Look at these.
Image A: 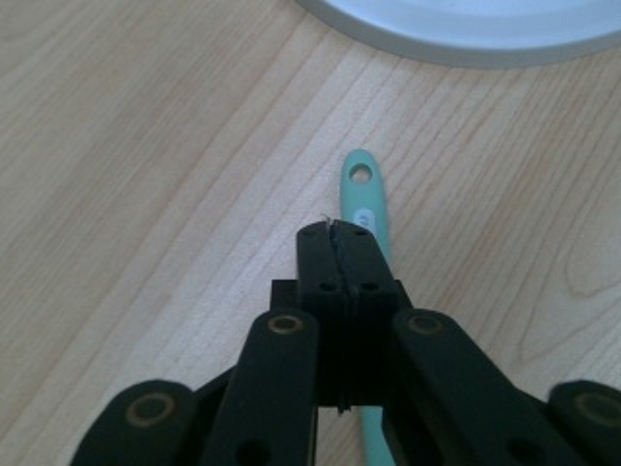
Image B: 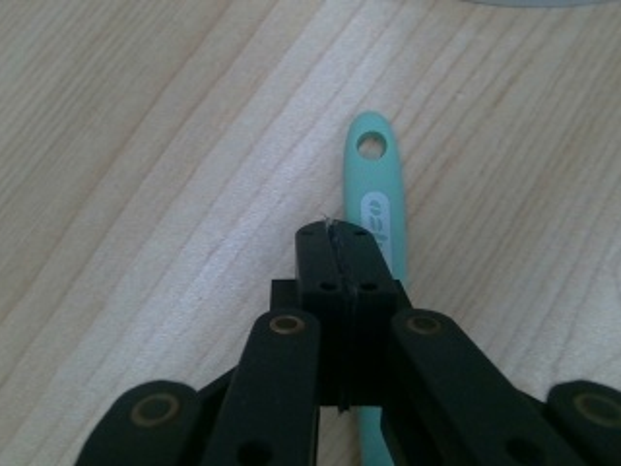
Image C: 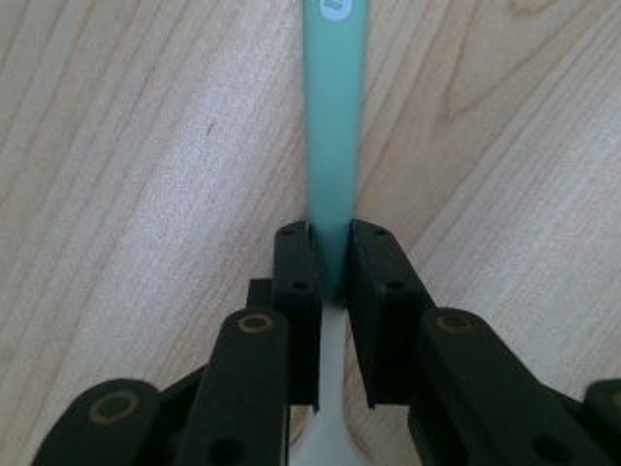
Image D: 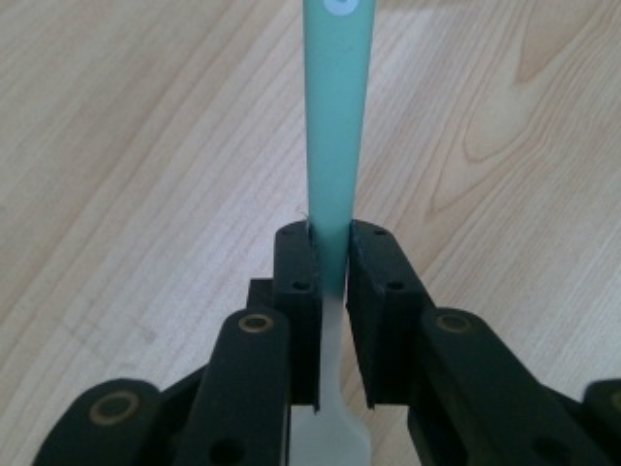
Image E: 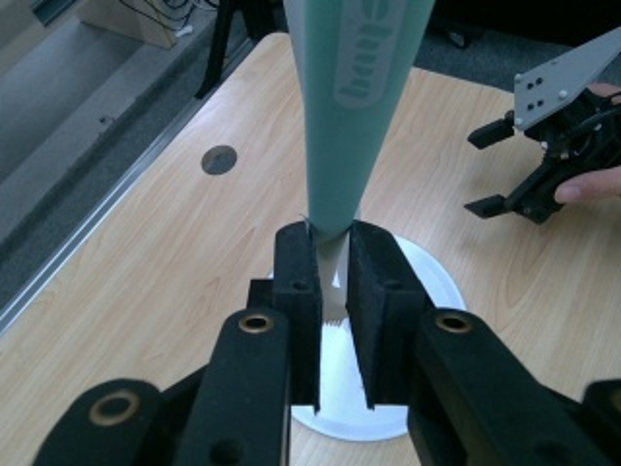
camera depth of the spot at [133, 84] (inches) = 60.9
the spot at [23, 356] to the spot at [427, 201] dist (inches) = 19.2
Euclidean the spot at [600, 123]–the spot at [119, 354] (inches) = 19.3
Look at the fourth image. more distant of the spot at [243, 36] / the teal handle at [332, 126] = spot at [243, 36]
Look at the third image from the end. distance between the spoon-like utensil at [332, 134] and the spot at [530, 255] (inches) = 2.6
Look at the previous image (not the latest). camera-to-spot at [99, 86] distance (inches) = 7.7
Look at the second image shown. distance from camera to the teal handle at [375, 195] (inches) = 4.1
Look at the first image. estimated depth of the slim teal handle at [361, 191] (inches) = 5.7
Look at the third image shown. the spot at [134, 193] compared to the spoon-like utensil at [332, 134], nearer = spoon-like utensil at [332, 134]
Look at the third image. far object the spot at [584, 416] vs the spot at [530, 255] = spot at [530, 255]
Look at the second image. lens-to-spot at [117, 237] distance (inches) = 4.6
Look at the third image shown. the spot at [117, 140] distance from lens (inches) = 4.1
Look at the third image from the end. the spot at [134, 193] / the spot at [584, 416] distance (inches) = 4.0
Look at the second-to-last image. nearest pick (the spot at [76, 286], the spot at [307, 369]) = spot at [307, 369]
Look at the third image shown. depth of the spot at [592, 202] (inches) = 4.4
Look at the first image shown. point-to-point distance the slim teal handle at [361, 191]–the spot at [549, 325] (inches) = 3.0
